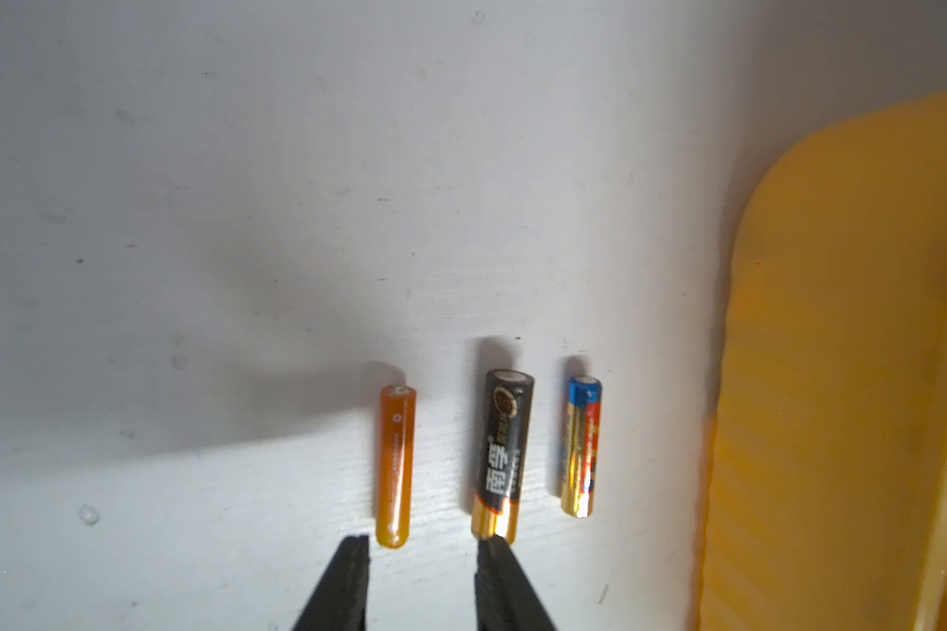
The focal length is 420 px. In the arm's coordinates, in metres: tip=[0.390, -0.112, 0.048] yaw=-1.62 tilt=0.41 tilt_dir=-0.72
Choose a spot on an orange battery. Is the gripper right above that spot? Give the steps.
Orange battery: pixel (394, 466)
Spot straight below the gripper: (403, 489)
Offset right in the picture: about -0.003 m
Offset up in the picture: about 0.007 m
Picture right, in the arm's axes = (cos(yaw), sin(yaw)) = (cos(-1.62), sin(-1.62)) = (-0.049, -0.999)
Picture up, in the arm's axes = (-sin(yaw), cos(yaw)) = (0.999, -0.049)
Move = offset right * picture right + offset up * picture up = -0.003 * (-0.049, -0.999) + 0.007 * (0.999, -0.049) = (0.007, 0.003) m
New position = tip + move = (0.390, -0.112) + (0.007, 0.003) = (0.397, -0.109) m
Length of the move = sqrt(0.007^2 + 0.003^2) = 0.008 m
Lined up (within 0.02 m)? 0.008 < 0.02, so yes
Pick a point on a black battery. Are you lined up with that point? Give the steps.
Black battery: pixel (504, 453)
Spot straight below the gripper: (403, 489)
Offset right in the picture: about 0.028 m
Offset up in the picture: about 0.009 m
Picture right, in the arm's axes = (cos(yaw), sin(yaw)) = (cos(-1.62), sin(-1.62)) = (-0.049, -0.999)
Picture up, in the arm's axes = (-sin(yaw), cos(yaw)) = (0.999, -0.049)
Move = offset right * picture right + offset up * picture up = 0.028 * (-0.049, -0.999) + 0.009 * (0.999, -0.049) = (0.008, -0.028) m
New position = tip + move = (0.390, -0.112) + (0.008, -0.028) = (0.398, -0.140) m
Length of the move = sqrt(0.008^2 + (-0.028)^2) = 0.029 m
Lined up (within 0.02 m)? 0.029 >= 0.02, so no
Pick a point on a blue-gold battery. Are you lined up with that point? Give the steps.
Blue-gold battery: pixel (582, 447)
Spot straight below the gripper: (403, 489)
Offset right in the picture: about 0.057 m
Offset up in the picture: about 0.006 m
Picture right, in the arm's axes = (cos(yaw), sin(yaw)) = (cos(-1.62), sin(-1.62)) = (-0.049, -0.999)
Picture up, in the arm's axes = (-sin(yaw), cos(yaw)) = (0.999, -0.049)
Move = offset right * picture right + offset up * picture up = 0.057 * (-0.049, -0.999) + 0.006 * (0.999, -0.049) = (0.003, -0.057) m
New position = tip + move = (0.390, -0.112) + (0.003, -0.057) = (0.393, -0.169) m
Length of the move = sqrt(0.003^2 + (-0.057)^2) = 0.057 m
Lined up (within 0.02 m)? 0.057 >= 0.02, so no
